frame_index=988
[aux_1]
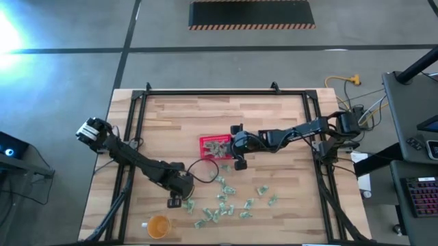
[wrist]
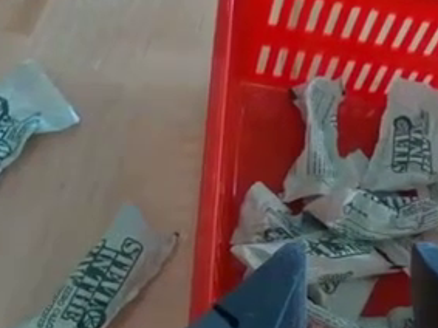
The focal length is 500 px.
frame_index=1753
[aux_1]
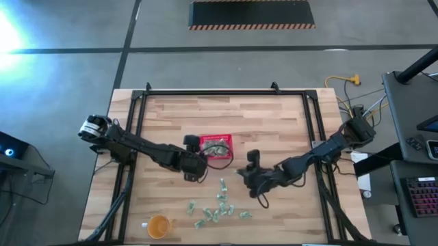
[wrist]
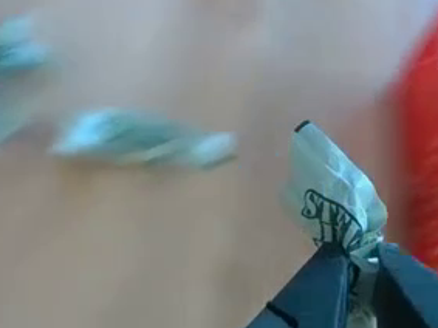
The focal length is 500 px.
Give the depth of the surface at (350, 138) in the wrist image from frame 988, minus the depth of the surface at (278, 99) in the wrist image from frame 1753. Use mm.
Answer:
-31 millimeters
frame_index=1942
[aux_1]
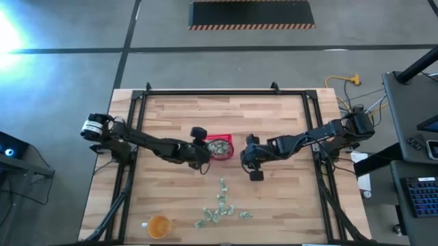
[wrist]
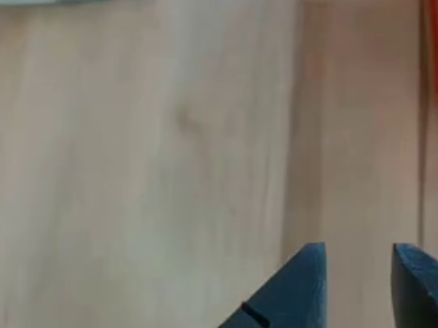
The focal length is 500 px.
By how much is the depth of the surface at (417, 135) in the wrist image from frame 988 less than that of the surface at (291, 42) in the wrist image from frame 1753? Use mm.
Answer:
62 millimeters
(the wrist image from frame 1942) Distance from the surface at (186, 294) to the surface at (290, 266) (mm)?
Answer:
69 millimeters
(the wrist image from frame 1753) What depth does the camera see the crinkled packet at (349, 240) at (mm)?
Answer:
105 millimeters
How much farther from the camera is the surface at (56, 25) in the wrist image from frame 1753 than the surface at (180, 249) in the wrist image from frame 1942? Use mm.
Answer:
53 millimeters
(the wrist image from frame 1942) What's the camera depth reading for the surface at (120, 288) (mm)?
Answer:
156 millimeters
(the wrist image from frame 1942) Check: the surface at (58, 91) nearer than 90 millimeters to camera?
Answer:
No
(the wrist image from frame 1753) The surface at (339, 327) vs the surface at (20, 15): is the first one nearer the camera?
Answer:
Yes
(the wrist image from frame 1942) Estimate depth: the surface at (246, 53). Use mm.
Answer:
170 millimeters
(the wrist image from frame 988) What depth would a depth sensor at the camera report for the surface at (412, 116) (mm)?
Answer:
193 millimeters
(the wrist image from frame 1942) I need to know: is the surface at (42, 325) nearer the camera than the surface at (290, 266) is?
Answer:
No
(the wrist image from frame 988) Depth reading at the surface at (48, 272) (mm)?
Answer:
171 millimeters
